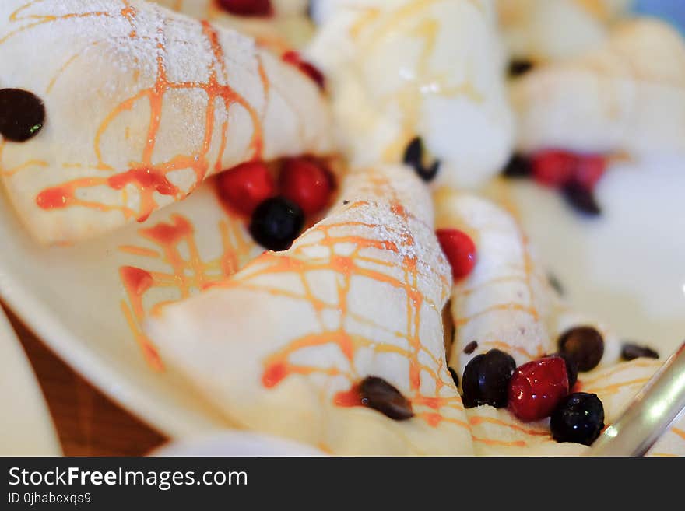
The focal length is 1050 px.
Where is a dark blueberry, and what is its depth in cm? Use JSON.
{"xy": [487, 379], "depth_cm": 19.8}
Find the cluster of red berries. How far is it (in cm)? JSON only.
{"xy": [289, 185], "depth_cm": 22.5}
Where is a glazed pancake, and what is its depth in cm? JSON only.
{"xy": [332, 330], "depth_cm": 18.4}
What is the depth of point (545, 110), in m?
0.271
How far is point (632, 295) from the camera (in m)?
0.259
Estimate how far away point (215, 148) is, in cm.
20.6
